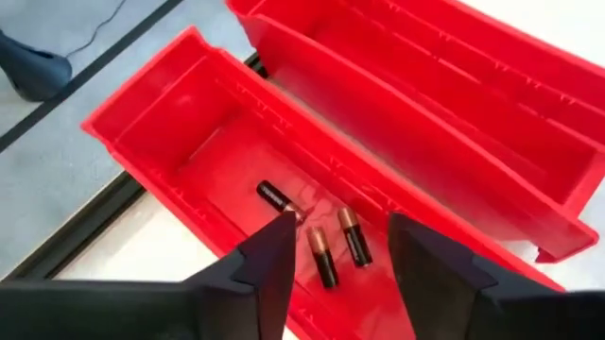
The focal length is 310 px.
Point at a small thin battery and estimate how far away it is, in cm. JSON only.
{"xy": [274, 196], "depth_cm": 26.6}
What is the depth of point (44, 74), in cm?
130.7
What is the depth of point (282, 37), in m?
0.222
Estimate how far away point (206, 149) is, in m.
0.299
